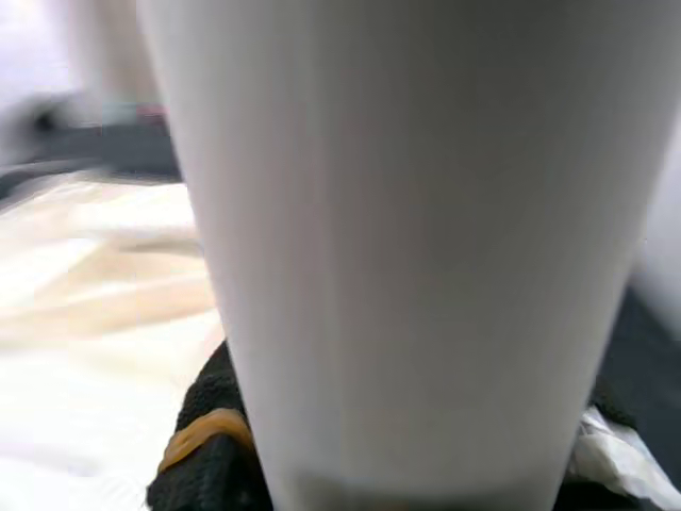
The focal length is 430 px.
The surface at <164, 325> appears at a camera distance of twenty-seven centimetres.
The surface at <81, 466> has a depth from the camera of twenty centimetres.
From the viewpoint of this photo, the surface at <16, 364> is twenty-four centimetres away.
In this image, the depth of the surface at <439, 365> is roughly five centimetres.
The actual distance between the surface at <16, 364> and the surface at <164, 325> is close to eight centimetres.
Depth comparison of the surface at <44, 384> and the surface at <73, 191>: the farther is the surface at <73, 191>.
